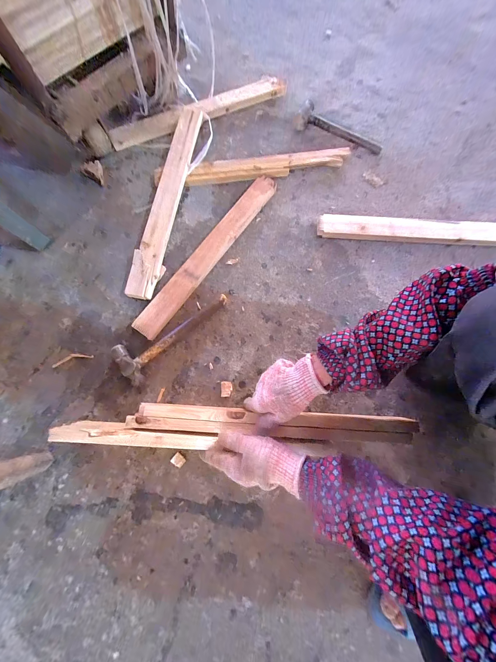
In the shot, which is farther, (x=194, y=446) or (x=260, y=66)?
(x=260, y=66)

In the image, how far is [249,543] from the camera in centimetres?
39.8

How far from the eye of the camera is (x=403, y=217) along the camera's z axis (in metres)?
0.537

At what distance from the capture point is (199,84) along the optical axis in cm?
65.5

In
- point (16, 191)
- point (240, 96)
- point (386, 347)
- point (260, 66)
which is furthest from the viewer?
point (260, 66)

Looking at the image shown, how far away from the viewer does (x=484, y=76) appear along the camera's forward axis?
650 millimetres

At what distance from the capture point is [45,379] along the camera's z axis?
0.459m

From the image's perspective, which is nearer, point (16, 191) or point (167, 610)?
point (167, 610)

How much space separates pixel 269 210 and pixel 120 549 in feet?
2.397

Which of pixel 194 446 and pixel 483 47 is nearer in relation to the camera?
pixel 194 446

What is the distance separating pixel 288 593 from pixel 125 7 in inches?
41.58

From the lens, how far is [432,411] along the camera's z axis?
43.7 centimetres

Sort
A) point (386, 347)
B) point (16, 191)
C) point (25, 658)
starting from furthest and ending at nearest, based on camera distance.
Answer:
1. point (16, 191)
2. point (25, 658)
3. point (386, 347)

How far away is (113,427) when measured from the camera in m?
0.404

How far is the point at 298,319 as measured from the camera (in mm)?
491

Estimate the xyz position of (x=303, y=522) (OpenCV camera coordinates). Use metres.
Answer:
(0.096, 0.331, 0.402)

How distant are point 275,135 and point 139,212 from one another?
16.17 inches

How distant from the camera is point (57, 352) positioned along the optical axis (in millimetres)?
475

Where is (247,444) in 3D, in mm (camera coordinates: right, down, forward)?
(-1, 171, 350)

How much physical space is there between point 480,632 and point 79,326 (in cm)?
66.1

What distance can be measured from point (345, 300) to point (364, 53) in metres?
0.731

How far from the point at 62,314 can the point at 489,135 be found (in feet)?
3.760

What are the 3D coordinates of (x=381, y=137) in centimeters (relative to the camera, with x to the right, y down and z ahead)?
(34.3, -49.8, 59.9)
